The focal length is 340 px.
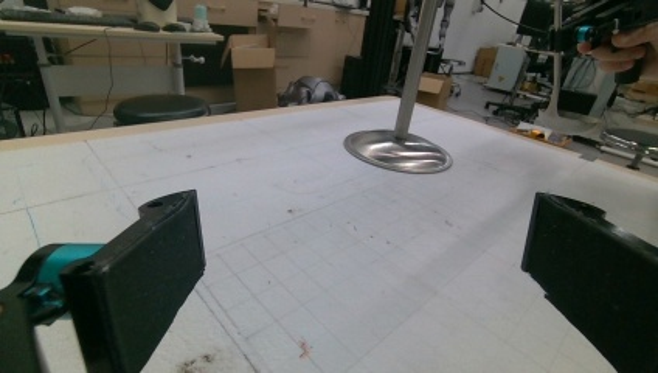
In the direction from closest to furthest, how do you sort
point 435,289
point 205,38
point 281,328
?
point 281,328
point 435,289
point 205,38

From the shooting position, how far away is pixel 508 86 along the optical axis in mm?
3671

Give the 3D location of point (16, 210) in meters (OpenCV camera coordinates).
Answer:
(-0.243, 0.019, 0.259)

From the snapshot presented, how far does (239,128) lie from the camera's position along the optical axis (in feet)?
1.629

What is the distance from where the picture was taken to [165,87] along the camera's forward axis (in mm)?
1883

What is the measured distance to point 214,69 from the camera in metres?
2.381

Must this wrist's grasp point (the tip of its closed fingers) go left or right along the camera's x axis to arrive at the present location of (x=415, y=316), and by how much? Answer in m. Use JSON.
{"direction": "right", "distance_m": 0.045}

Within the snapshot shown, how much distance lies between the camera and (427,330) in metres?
0.203

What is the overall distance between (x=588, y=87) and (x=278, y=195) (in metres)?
3.646

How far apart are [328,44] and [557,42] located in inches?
116.21

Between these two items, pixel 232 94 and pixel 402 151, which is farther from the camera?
pixel 232 94

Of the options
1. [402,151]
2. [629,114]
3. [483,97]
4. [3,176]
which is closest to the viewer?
[3,176]

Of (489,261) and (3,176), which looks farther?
(3,176)

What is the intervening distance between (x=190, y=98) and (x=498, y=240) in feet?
4.072

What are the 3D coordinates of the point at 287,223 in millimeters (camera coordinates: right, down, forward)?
(-35, 31, 290)

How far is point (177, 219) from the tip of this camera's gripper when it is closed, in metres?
0.057

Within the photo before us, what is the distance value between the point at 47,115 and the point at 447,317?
251.7 centimetres

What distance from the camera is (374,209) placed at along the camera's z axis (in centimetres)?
32.9

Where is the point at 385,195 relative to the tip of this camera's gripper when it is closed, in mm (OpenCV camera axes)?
(50, 1, 244)

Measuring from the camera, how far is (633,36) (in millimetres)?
361

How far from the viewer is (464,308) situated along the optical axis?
223 millimetres

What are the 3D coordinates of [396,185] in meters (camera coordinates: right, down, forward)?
(0.076, -0.001, 0.381)

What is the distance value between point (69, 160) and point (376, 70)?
7.988 feet

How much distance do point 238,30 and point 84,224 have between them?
8.576 feet

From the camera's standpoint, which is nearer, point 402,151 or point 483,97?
point 402,151

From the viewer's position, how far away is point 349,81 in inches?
123.59

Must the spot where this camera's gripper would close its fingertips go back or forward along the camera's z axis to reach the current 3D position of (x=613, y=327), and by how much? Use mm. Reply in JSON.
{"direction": "back", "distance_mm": 44}
